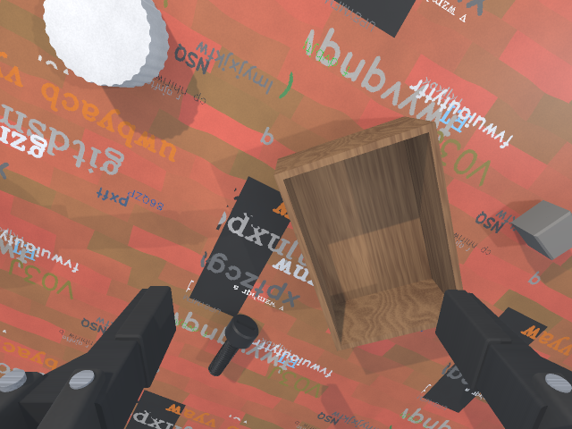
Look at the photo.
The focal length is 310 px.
> Compute the depth of the cap at (108, 39) in camera coordinates.
(a) 0.070 meters
(b) 0.153 meters
(c) 0.032 meters
b
> Distance, the cap at (108, 39) to the tray at (374, 229)?
(a) 0.344 meters
(b) 0.184 meters
b
> Find the depth of the block at (546, 229).
(a) 0.185 meters
(b) 0.503 meters
(c) 0.305 meters
a
> nearer the camera? the point at (153, 407) or the point at (2, 142)
(a) the point at (2, 142)
(b) the point at (153, 407)
a
> When you look at this photo, can you tell me which of the two, the tray at (374, 229) or the point at (283, 196), is positioned farther away from the camera that took it?
(a) the point at (283, 196)
(b) the tray at (374, 229)
b
